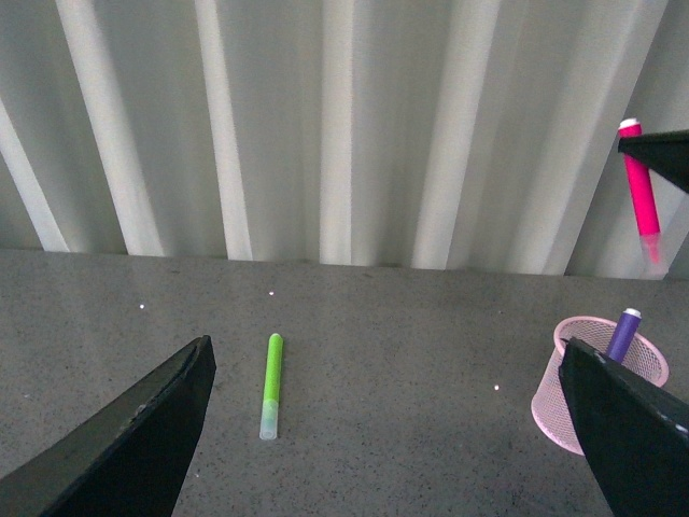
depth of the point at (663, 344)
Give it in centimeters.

54.3 cm

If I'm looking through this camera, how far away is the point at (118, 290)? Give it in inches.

23.5 in

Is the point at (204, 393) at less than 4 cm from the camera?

No

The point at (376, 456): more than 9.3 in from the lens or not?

Yes

